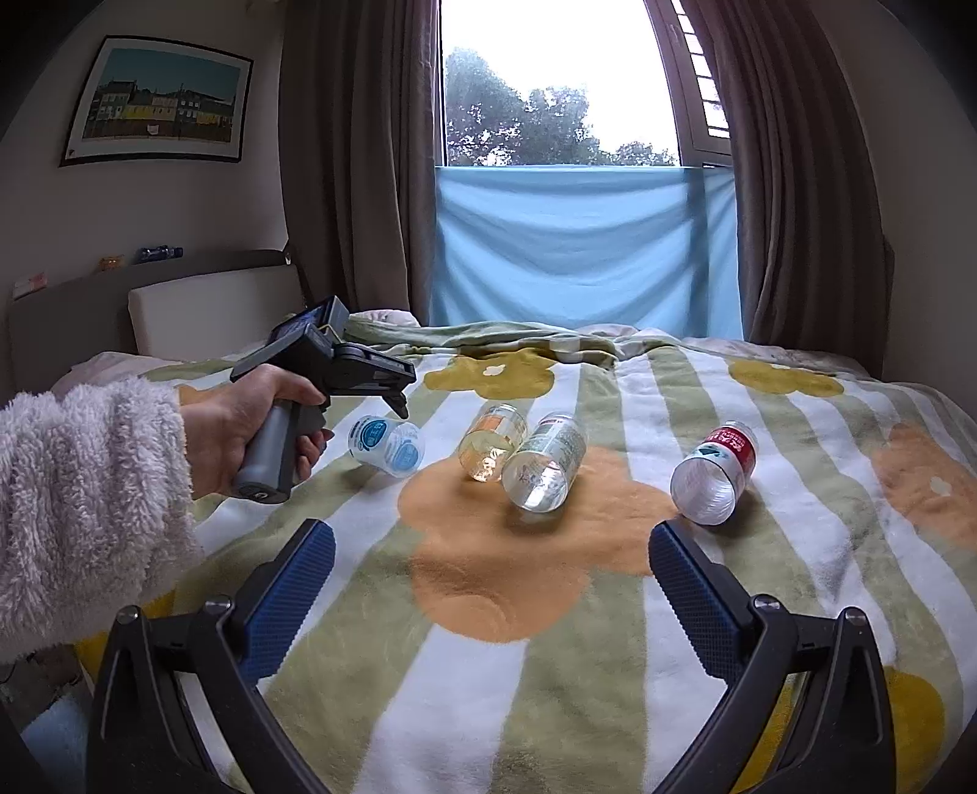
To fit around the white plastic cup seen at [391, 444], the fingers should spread 5.6 centimetres.
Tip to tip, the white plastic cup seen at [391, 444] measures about 8.9 centimetres.
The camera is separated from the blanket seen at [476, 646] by 20.2 centimetres.
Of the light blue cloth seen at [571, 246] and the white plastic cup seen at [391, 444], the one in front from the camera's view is the white plastic cup.
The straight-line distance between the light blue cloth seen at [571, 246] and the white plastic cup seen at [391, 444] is 103.6 centimetres.
